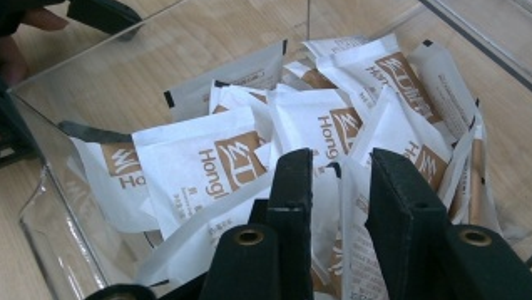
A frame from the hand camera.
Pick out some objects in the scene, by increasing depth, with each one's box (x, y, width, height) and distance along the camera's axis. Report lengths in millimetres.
1. white paper packet: [136, 173, 137, 114], 117 mm
2. white paper packet: [309, 168, 32, 119], 125 mm
3. white paper packet: [448, 158, 24, 67], 139 mm
4. white paper packet: [468, 114, 34, 121], 143 mm
5. white paper packet: [132, 107, 132, 131], 145 mm
6. white paper packet: [350, 85, 102, 106], 154 mm
7. white paper packet: [268, 91, 93, 75], 158 mm
8. white paper packet: [408, 40, 70, 97], 162 mm
9. white paper packet: [209, 80, 65, 62], 166 mm
10. white paper packet: [316, 34, 139, 108], 179 mm
11. white paper packet: [284, 60, 54, 29], 186 mm
12. white paper packet: [164, 40, 122, 81], 188 mm
13. white paper packet: [303, 35, 67, 24], 190 mm

